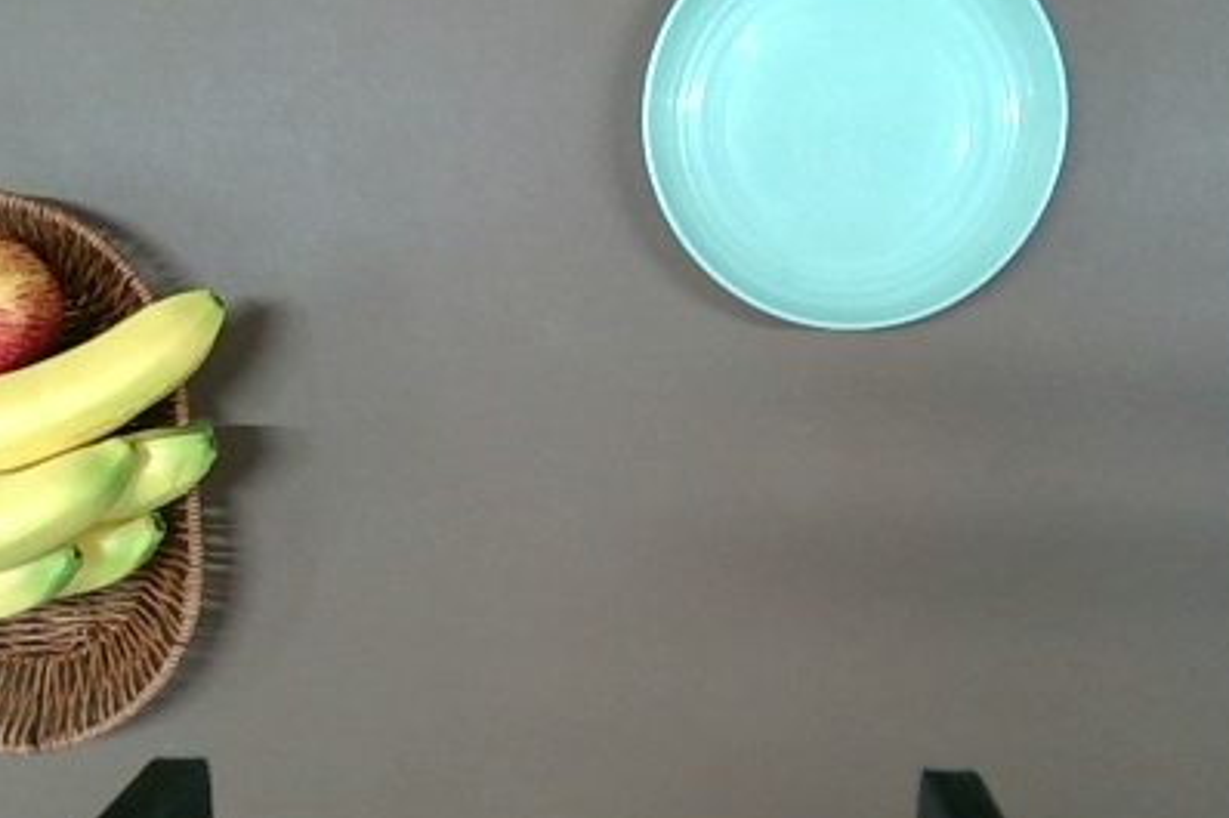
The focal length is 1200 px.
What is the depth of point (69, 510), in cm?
52.3
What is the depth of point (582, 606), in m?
0.612
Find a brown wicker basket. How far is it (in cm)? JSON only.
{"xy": [38, 680], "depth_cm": 60.6}
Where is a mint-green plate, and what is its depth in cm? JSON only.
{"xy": [856, 75], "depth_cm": 57.8}
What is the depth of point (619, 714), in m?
0.618
